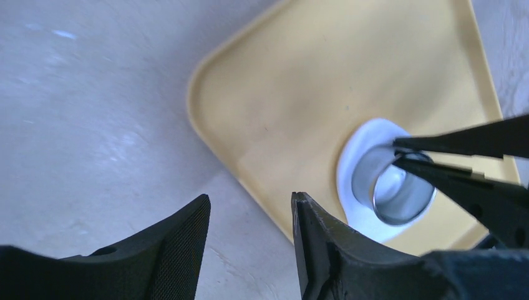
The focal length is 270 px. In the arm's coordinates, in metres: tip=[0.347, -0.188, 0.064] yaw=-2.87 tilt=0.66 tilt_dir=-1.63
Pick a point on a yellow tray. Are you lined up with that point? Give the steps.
Yellow tray: pixel (337, 62)
Where the gripper would land if lowered straight down: (240, 170)
Gap right in the image ≈ 0.071 m
Gap up in the image ≈ 0.078 m
Image right, in the arm's axes = (cos(yaw), sin(yaw)) = (cos(-2.87), sin(-2.87)) = (-0.963, -0.268)
Image up, in the arm's axes = (-sin(yaw), cos(yaw)) = (0.268, -0.963)
Move = gap right * image right + gap up * image up = 0.071 * (-0.963, -0.268) + 0.078 * (0.268, -0.963) = (-0.047, -0.094) m
Goal = tip + move = (0.347, -0.188) + (-0.047, -0.094) = (0.300, -0.282) m
Length of the move = sqrt((-0.047)^2 + (-0.094)^2) = 0.105 m
Lined up (within 0.02 m)? 0.105 >= 0.02, so no
